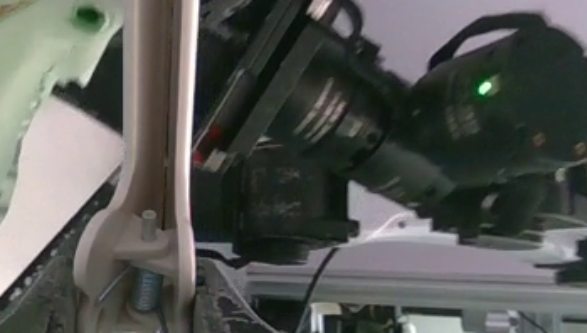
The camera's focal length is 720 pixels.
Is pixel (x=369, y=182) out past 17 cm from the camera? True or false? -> True.
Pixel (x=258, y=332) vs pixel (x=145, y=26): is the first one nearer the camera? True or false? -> True.
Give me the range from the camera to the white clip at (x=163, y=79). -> 12.8 cm.
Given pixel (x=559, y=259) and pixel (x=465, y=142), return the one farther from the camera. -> Pixel (x=559, y=259).
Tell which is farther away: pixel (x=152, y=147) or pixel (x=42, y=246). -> Pixel (x=42, y=246).
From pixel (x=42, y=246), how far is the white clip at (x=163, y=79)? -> 30.2 cm.
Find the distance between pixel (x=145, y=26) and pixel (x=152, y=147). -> 2.2 cm.
